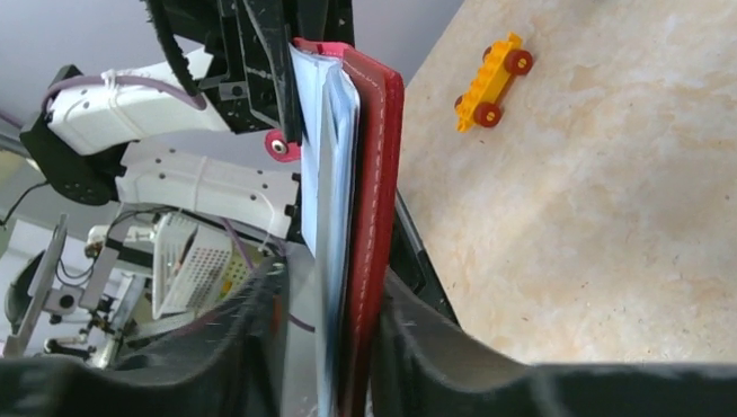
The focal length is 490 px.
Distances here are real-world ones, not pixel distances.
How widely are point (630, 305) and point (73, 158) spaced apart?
1.642 ft

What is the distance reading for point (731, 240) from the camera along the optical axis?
31.0 cm

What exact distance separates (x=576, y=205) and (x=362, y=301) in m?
0.362

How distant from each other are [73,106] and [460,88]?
45.0cm

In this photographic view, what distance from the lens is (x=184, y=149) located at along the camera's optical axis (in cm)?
82.4

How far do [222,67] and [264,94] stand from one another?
14.8 cm

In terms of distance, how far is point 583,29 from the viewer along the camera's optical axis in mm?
489

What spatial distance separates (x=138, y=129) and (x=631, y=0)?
0.464 m

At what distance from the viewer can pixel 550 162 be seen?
46.1 centimetres

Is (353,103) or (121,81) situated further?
(121,81)

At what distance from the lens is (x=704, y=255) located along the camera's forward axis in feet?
1.048

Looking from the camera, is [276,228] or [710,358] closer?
[710,358]

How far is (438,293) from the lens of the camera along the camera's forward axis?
525mm

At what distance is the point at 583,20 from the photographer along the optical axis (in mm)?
493

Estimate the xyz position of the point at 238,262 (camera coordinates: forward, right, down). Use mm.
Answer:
(996, -271, 111)

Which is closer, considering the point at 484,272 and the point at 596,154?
the point at 596,154

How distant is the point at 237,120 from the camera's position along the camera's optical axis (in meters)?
0.404

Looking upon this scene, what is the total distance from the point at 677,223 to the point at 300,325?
55.3 centimetres

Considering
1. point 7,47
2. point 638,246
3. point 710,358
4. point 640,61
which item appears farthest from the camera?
point 7,47

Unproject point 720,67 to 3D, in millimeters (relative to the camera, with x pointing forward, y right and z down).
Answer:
(357, 249, -100)

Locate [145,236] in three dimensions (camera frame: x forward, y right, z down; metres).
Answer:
(1.196, -0.564, 0.070)

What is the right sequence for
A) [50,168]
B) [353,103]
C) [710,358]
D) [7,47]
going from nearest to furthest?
[353,103] < [710,358] < [50,168] < [7,47]

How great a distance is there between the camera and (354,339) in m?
0.107
